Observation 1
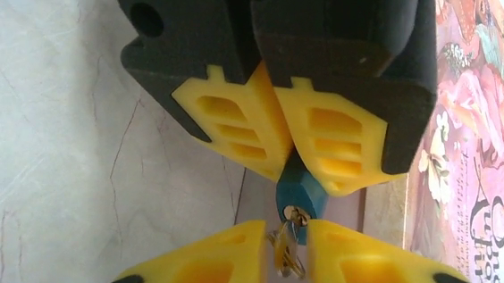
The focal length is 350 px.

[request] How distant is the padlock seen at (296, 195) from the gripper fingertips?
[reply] The gap from the gripper tips to the padlock seen at (296, 195) is around 0.5 inches.
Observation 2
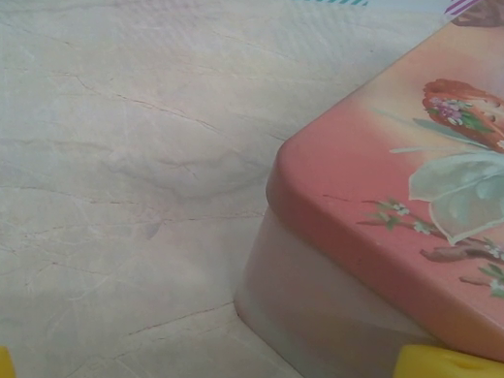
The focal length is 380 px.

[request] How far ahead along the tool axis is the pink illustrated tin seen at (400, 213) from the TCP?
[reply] The approach depth from the fingertips to the pink illustrated tin seen at (400, 213) is about 0.6 inches.
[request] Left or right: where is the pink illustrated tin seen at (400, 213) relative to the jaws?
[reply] To grasp the pink illustrated tin seen at (400, 213), the jaws have to slide right.
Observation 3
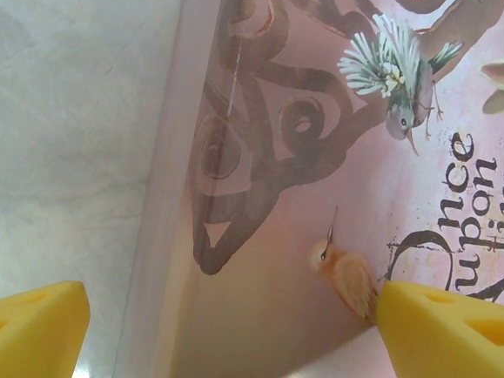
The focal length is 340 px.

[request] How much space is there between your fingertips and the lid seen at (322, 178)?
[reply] The lid seen at (322, 178) is located 1.6 inches from the end effector's fingertips.
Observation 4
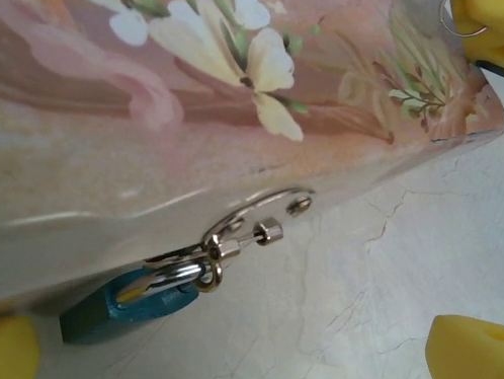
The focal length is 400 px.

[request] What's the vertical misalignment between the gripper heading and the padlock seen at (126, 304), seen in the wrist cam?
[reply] Relative to where the jaws point in the wrist view, the padlock seen at (126, 304) is 0.3 inches up.
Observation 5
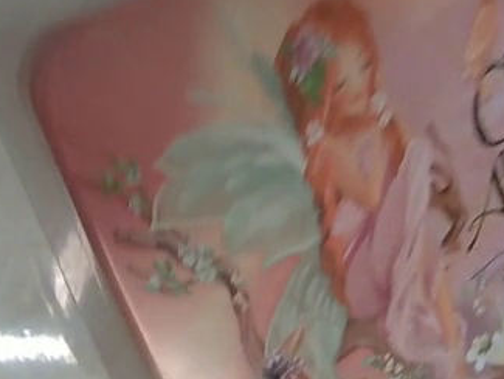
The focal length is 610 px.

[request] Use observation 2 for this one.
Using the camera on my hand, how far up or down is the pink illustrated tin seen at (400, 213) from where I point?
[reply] Looking through the wrist camera, the vertical separation between the gripper's forward line and the pink illustrated tin seen at (400, 213) is 1.4 inches up.
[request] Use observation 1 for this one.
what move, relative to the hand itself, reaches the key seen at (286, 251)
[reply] The gripper-frame move from the fingertips to the key seen at (286, 251) is 0.0 inches left, 0.3 inches down and 0.1 inches forward.
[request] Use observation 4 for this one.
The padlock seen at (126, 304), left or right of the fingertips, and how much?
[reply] With respect to the gripper tips, the lateral displacement of the padlock seen at (126, 304) is 1.0 inches left.
